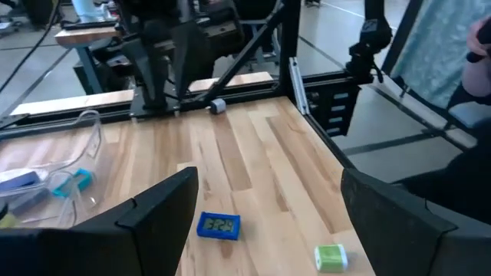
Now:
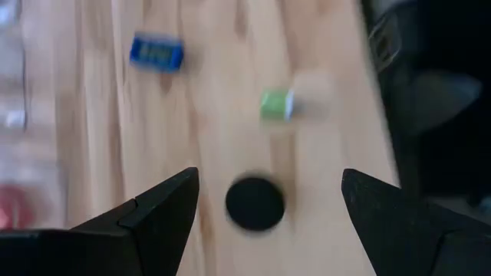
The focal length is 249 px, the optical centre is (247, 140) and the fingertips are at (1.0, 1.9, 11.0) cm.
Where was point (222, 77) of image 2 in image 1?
[275, 242]
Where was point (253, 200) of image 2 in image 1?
out of view
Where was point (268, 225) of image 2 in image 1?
out of view
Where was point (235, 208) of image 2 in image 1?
out of view
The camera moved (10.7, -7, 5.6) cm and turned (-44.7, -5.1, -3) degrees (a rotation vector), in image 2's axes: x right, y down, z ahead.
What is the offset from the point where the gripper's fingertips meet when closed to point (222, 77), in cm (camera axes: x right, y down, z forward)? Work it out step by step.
In image 1: (275, 242)
Lens distortion: small
Without the rotation = (275, 242) rotated by (44.7, 5.1, 3) degrees = (299, 39)
Parallax in x = 299 − 222 = 77 px
Pixels from centre = 299 − 247 = 52 px
Depth = (focal length × move right − pixels from centre × move ahead) / parallax = (249 × 10.7 − 52 × 5.6) / 77 = (2664.3 − 291.2) / 77 = 2373.1 / 77 = 30.8 cm
Right of the camera = (x − centre x) × depth / focal length = (222 − 247) × 30.8 / 249 = -3.1 cm
Down from the camera = (y − centre y) × depth / focal length = (77 − 140) × 30.8 / 249 = -7.8 cm
From the fingertips = (right, down, depth) − fingertips = (-3.1, -7.8, 30.8) − (1.0, 1.9, 11.0) = (-4.1, -9.7, 19.8) cm
Between the fingers? no
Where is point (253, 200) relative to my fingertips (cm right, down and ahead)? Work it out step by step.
In image 1: out of view, so can't triangulate
Depth ≈ 19.0 cm
Right of the camera = (x − centre x) × depth / focal length = (253 − 247) × 19.0 / 249 = 0.5 cm
Down from the camera = (y − centre y) × depth / focal length = (200 − 140) × 19.0 / 249 = 4.6 cm
From the fingertips = (right, down, depth) − fingertips = (0.5, 4.6, 19.0) − (1.0, 1.9, 11.0) = (-0.5, 2.7, 8.0) cm
Between the fingers? no
